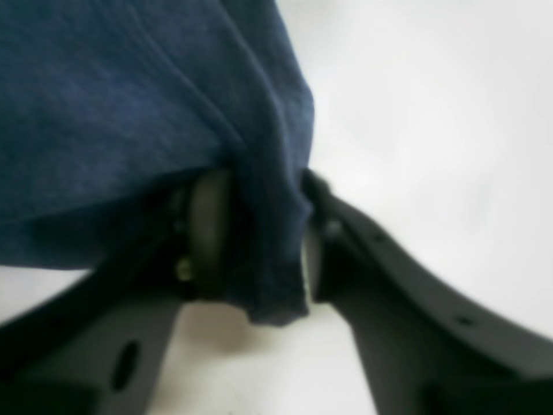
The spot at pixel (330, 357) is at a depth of 161 mm.
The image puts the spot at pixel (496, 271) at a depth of 168 mm.
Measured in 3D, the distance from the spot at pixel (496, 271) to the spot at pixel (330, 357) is 97 mm.
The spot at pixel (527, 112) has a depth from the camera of 158 mm.
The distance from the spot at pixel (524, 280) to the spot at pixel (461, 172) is 71 mm.
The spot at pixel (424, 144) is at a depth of 152 mm.
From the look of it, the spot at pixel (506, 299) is 171 mm from the camera.
